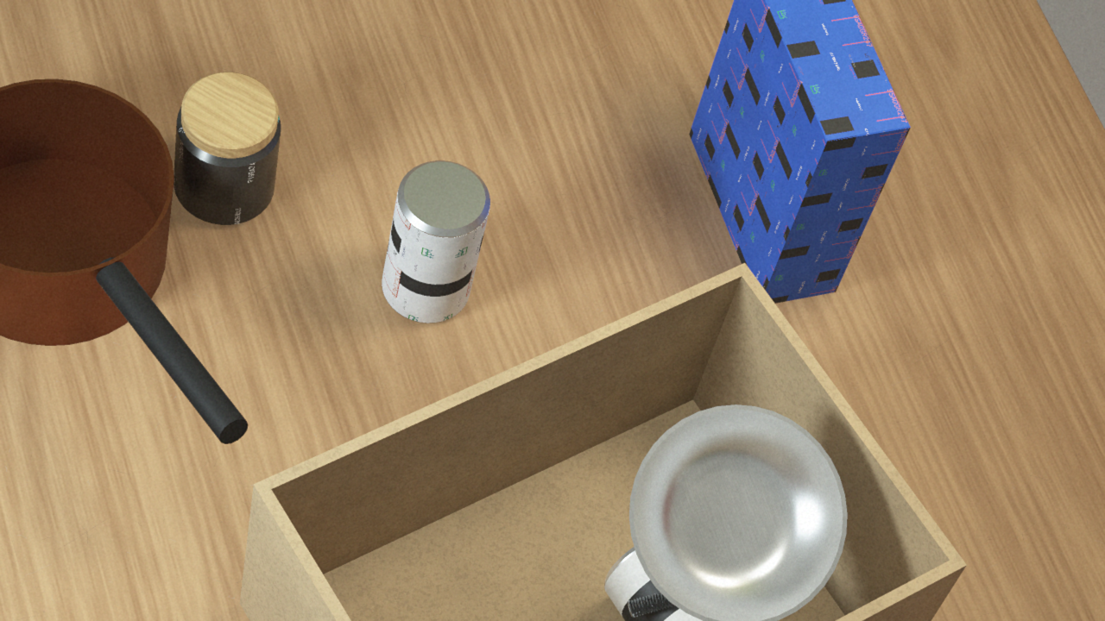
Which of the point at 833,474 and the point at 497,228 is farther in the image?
the point at 497,228

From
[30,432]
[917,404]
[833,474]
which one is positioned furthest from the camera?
[917,404]

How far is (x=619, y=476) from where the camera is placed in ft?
6.00

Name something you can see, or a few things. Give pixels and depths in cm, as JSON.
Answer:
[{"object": "jar", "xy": [226, 148], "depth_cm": 181.5}, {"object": "can", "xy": [435, 241], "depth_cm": 178.3}]

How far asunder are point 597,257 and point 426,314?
15.2cm

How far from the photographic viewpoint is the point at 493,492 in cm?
180.4

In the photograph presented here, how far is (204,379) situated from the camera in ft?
5.54

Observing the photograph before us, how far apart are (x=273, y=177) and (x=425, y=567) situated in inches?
12.69

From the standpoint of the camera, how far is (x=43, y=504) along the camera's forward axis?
68.93 inches

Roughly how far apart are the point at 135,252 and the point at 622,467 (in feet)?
1.25

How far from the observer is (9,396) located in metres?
1.79

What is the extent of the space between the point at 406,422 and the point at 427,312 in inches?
9.38

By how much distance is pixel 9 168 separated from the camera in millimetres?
1890

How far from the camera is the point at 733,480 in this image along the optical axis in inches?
66.45

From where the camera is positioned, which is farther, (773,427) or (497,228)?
(497,228)

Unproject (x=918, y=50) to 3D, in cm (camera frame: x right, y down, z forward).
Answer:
(30.1, -21.5, 209.6)

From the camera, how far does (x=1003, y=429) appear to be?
6.254 feet

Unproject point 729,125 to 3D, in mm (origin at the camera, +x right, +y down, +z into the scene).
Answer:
(134, -140, 1925)
